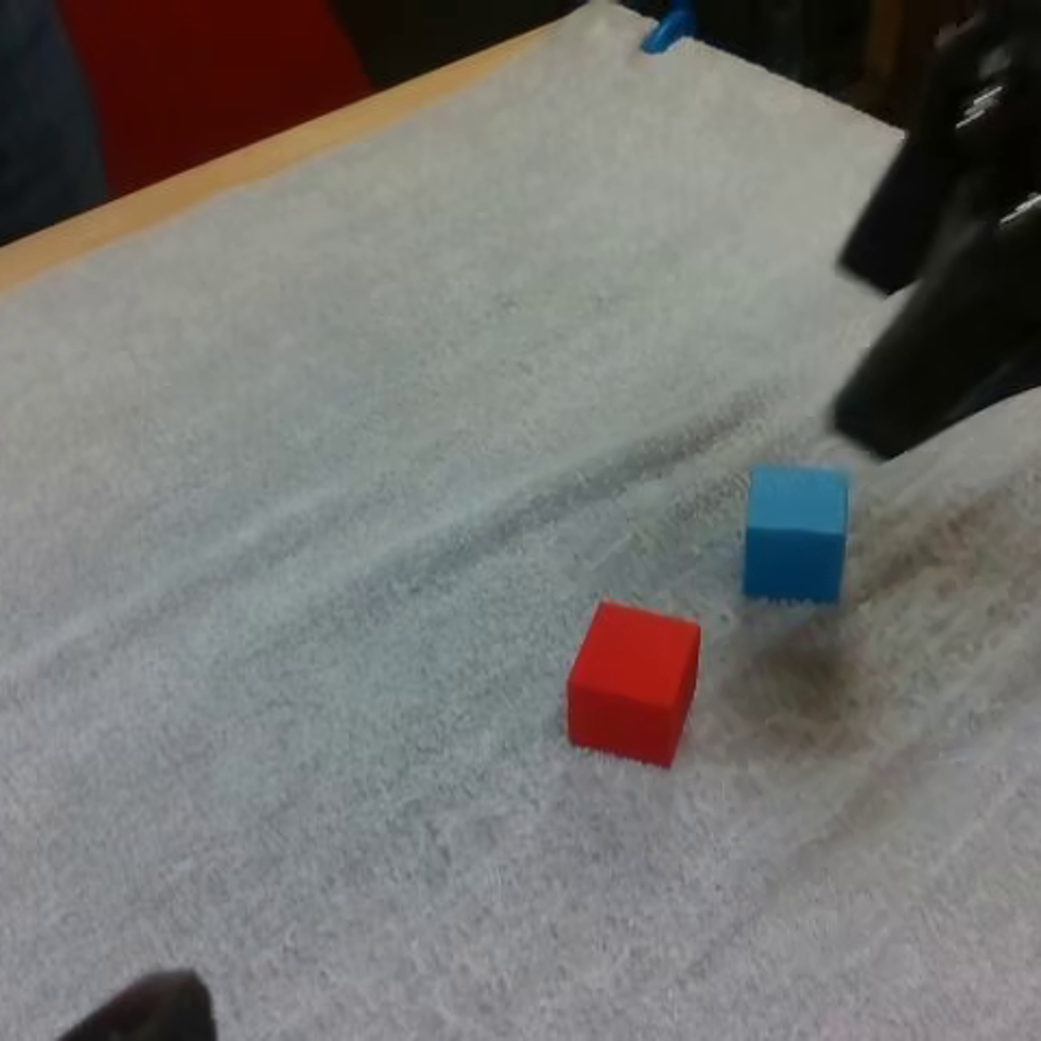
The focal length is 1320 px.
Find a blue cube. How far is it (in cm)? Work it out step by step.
Position in the image: (799, 532)
Edges: (792, 602), (801, 468)
Apparent size = sqrt((801 - 792)^2 + (602 - 468)^2) = 134 px
Real size ≈ 5.4 cm
Distance = focal length * real size / apparent size = 1320 * 5.4 / 134 = 53.2 cm
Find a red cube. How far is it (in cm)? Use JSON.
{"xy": [636, 682], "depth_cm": 45.3}
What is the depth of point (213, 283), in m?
0.700
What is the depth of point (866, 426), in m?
0.347
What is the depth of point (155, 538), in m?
0.563
